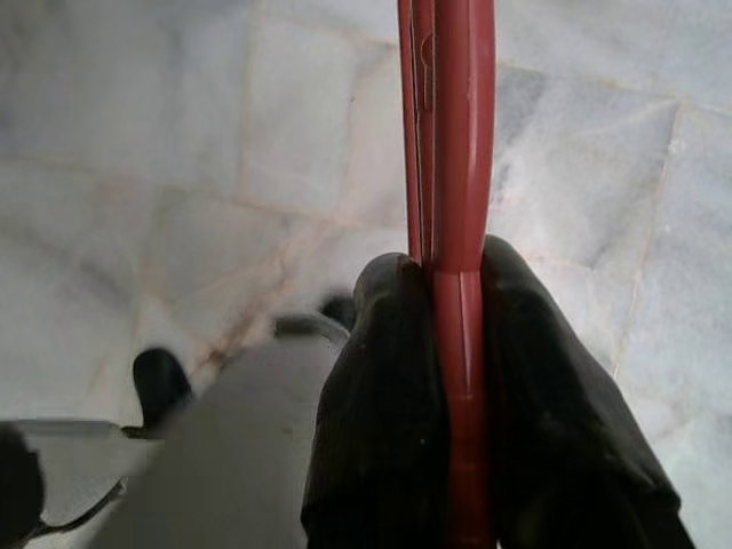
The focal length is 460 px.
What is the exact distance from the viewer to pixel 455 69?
0.205 ft

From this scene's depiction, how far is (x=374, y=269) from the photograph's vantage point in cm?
8.2

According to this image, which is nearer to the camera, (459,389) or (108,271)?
(459,389)

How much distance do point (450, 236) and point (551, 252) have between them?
23.49 inches

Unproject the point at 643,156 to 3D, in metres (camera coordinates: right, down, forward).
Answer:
(0.370, -0.145, 0.619)

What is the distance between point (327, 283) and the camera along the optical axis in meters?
0.613

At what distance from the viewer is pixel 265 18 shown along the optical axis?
0.609 metres

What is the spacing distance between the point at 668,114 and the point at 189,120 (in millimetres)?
639

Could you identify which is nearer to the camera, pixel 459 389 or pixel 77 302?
pixel 459 389

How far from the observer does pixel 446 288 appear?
2.69 inches

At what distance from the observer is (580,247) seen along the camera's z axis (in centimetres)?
61.7

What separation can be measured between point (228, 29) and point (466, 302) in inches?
25.87

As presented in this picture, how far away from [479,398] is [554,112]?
0.637 m

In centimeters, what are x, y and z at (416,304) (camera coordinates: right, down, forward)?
(0.7, 0.6, 6.9)

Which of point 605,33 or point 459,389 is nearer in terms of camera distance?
point 459,389

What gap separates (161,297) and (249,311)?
11.9 centimetres

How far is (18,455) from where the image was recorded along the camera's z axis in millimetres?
326

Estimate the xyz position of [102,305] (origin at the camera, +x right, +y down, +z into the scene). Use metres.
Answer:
(-0.353, 0.056, 0.614)

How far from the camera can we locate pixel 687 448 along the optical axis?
0.624 m

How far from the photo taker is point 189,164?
611 millimetres

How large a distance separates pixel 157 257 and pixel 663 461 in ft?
2.412
